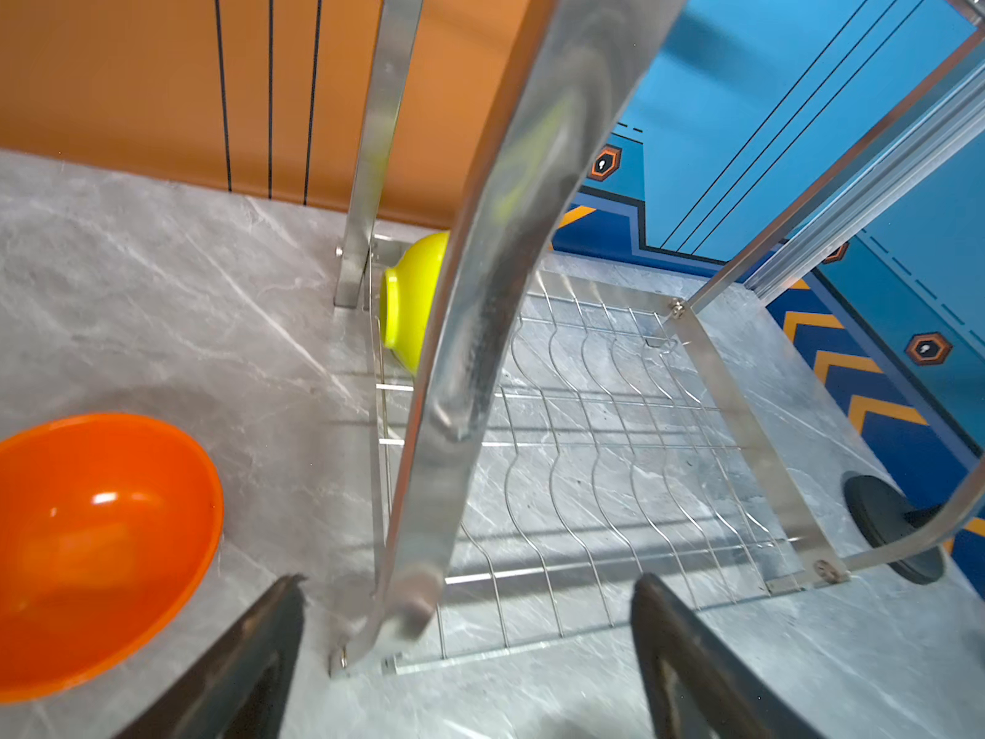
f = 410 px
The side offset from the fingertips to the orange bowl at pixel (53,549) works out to 20 centimeters left.
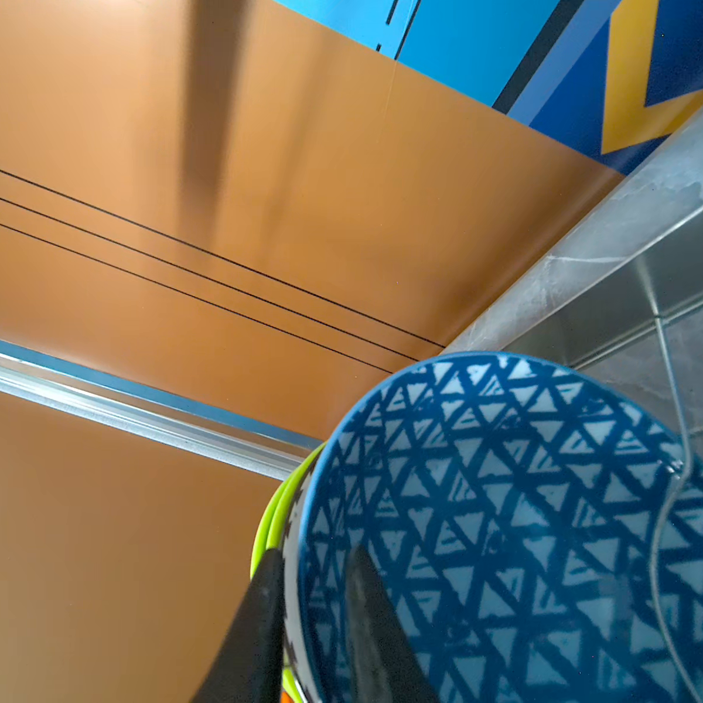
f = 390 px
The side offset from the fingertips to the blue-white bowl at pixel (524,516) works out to 7 centimeters right.
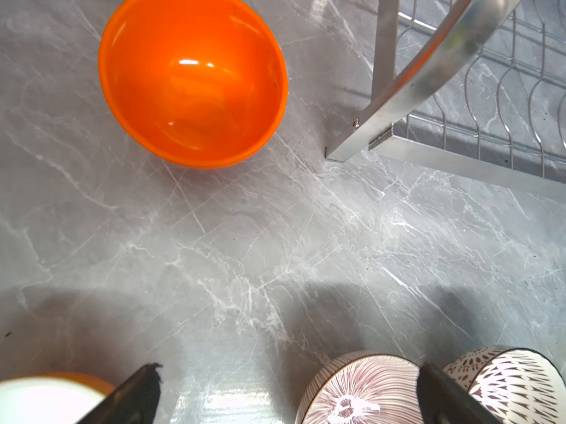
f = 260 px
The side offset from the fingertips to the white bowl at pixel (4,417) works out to 16 centimeters left.
